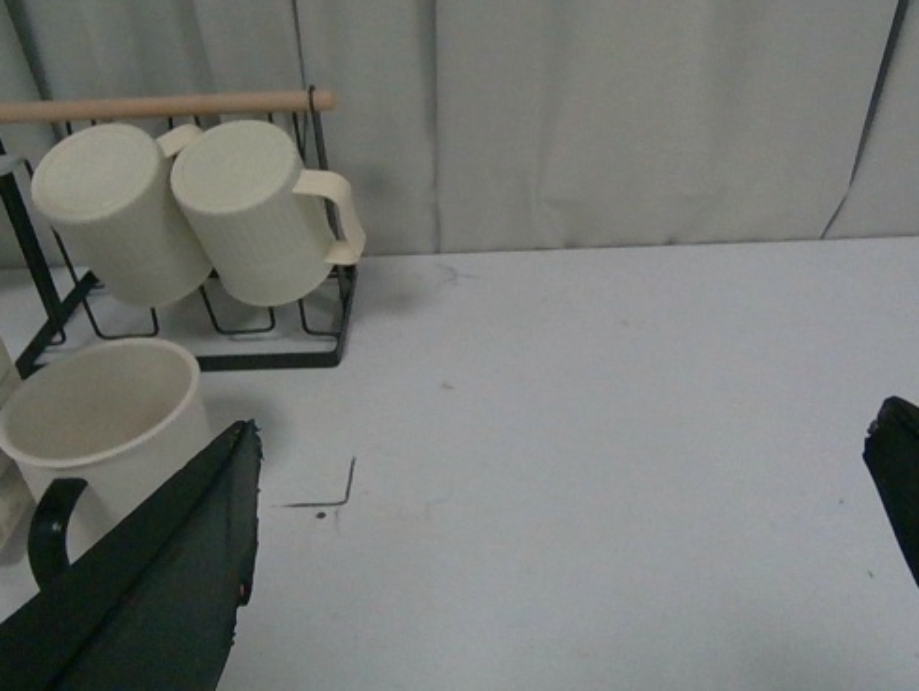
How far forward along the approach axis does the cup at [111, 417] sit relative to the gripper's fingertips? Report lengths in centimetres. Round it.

24 cm

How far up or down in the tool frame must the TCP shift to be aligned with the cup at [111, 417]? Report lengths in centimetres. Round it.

Down 21 cm

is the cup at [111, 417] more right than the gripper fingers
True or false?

False

